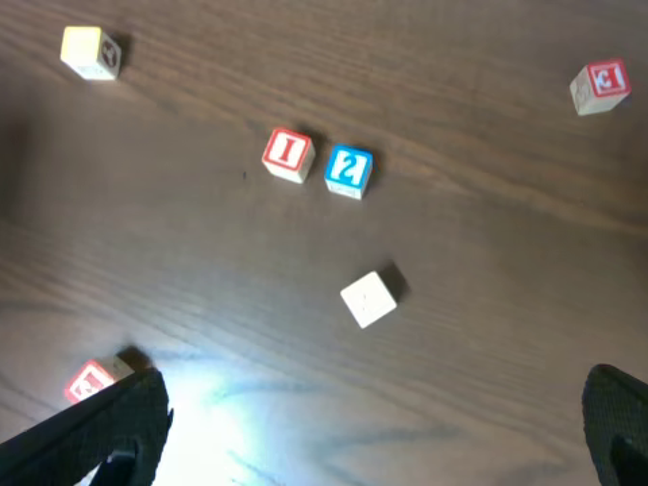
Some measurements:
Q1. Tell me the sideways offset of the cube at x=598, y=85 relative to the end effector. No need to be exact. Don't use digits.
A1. eighteen centimetres right

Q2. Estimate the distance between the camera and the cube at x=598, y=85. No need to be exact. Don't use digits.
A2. thirty-four centimetres

